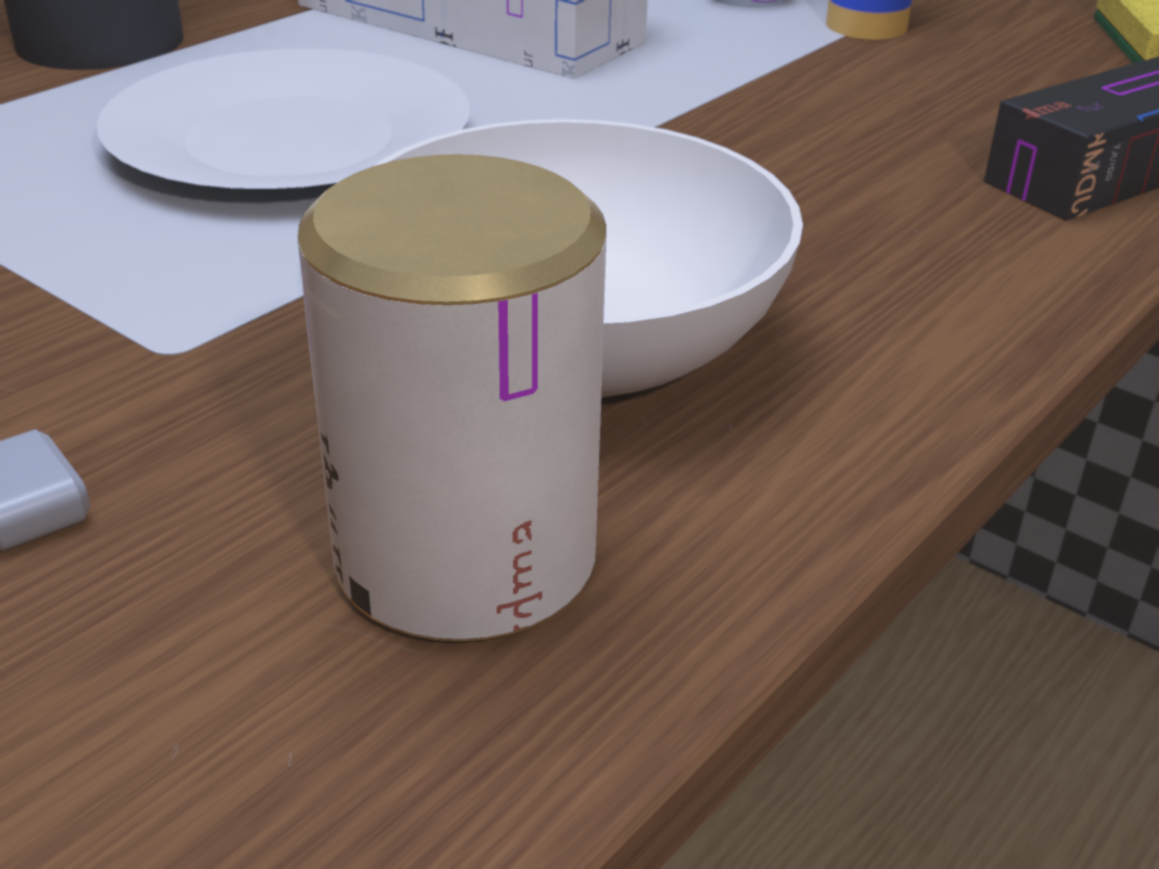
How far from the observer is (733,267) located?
48.8 cm

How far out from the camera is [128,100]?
62.3cm

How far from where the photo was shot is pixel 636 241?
1.696 ft

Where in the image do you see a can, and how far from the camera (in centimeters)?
(457,389), 30.7 centimeters

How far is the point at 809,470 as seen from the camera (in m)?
0.424

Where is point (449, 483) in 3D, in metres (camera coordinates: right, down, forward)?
(-0.031, 0.012, 0.322)

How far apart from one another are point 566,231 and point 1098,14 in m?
0.600

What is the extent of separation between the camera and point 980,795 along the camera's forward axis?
57.33 inches

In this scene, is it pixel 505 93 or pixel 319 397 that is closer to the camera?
pixel 319 397

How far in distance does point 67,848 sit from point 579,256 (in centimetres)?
17.7

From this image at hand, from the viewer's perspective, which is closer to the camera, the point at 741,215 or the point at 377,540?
the point at 377,540

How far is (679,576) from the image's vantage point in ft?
1.251

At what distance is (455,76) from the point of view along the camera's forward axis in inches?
27.42

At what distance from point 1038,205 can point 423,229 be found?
14.21 inches

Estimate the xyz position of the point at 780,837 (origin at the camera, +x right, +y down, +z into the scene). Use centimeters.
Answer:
(21.0, 42.1, 140.5)

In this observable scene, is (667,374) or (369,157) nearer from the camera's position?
(667,374)

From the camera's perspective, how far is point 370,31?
751 mm

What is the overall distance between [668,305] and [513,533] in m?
0.183
